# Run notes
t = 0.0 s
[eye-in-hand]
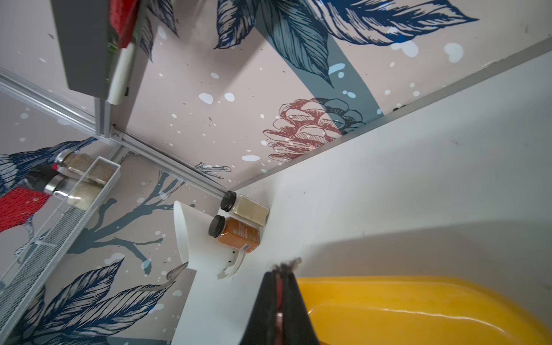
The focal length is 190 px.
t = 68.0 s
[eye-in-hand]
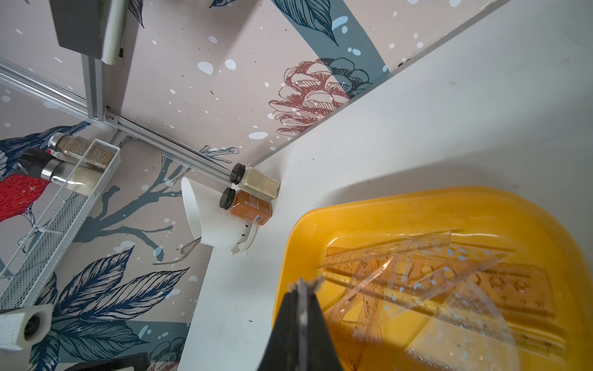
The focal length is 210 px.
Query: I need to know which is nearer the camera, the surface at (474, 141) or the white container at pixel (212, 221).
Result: It looks like the surface at (474, 141) is nearer.
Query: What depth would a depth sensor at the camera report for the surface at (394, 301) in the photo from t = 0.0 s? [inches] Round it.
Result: 8 inches from the camera.
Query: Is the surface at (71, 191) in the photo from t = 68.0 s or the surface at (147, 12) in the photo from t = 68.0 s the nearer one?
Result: Looks like the surface at (147, 12) in the photo from t = 68.0 s.
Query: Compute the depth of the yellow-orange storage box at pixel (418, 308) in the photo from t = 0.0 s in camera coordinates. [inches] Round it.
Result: The camera is 7 inches from the yellow-orange storage box at pixel (418, 308) in the photo from t = 0.0 s.
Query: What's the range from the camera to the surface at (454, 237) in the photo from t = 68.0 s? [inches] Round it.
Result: It's 8 inches away.
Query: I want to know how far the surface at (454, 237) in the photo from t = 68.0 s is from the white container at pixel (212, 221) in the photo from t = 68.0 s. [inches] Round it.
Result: ~15 inches
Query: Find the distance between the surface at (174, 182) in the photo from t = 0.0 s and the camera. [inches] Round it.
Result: Approximately 27 inches.
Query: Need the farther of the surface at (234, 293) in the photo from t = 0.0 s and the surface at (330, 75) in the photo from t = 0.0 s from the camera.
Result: The surface at (234, 293) in the photo from t = 0.0 s is deeper.
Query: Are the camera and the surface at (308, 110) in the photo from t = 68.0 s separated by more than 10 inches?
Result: Yes.
